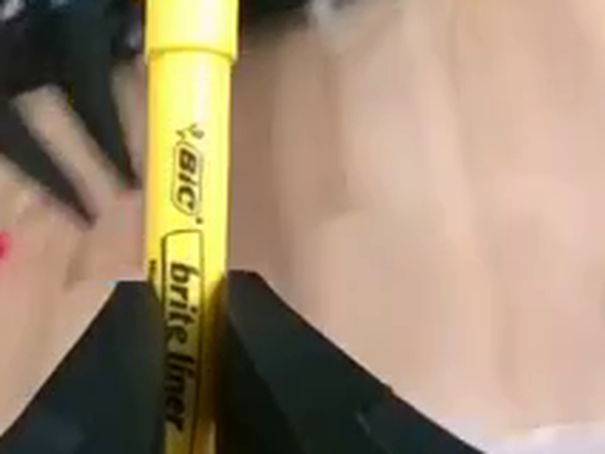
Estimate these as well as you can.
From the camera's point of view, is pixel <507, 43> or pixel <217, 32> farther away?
Pixel <507, 43>
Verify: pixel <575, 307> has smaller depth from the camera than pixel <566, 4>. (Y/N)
Y
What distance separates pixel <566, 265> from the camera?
Around 380 mm
